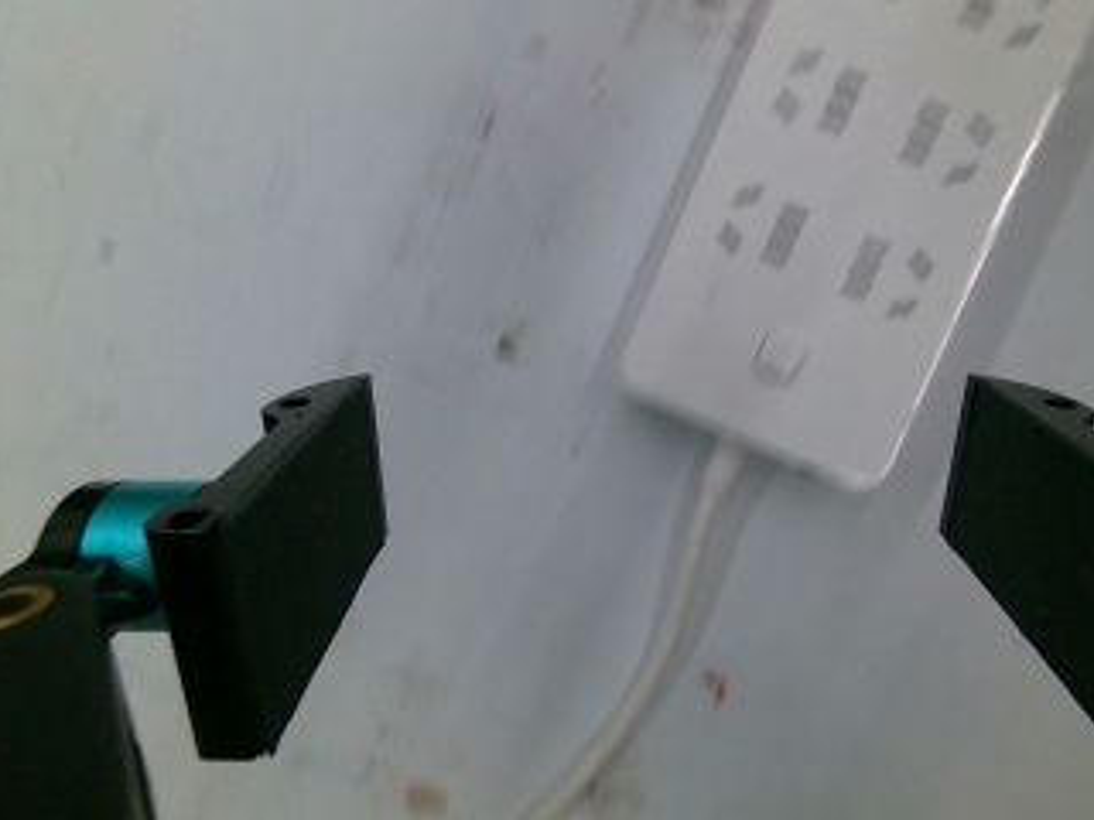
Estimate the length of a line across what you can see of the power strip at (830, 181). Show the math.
Actual size ≈ 8.6 cm
Edge pixels: (717, 132), (989, 251)
Size in pixels = sqrt((989 - 717)^2 + (251 - 132)^2) = 297 px
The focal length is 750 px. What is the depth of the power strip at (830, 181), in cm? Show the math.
Distance from the camera = focal length * actual size / size in pixels = 750 * 8.6 / 297 = 21.7 cm
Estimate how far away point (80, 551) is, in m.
0.08
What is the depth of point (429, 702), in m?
0.26
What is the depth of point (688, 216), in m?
0.22
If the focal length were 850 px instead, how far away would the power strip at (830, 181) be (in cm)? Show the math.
Distance from the camera = focal length * actual size / size in pixels = 850 * 8.6 / 297 = 24.6 cm
